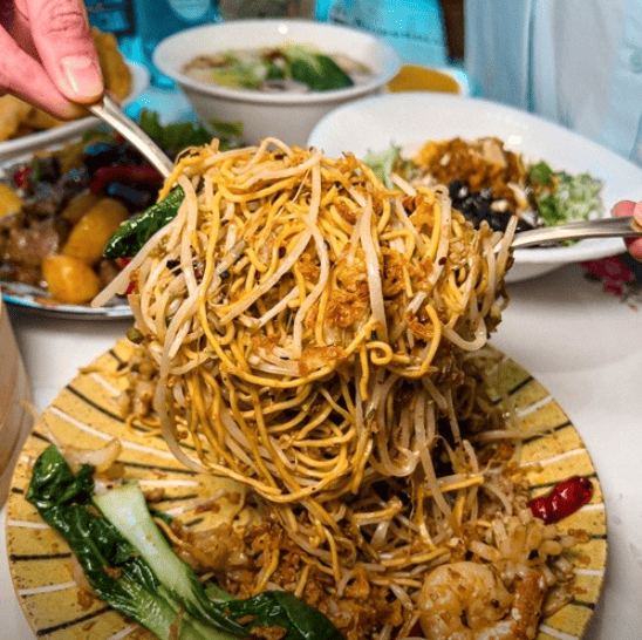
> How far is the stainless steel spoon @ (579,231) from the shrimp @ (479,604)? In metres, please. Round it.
Around 0.17 metres.
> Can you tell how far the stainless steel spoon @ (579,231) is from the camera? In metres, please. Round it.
Around 0.50 metres.
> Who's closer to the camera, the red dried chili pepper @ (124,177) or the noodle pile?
The noodle pile.
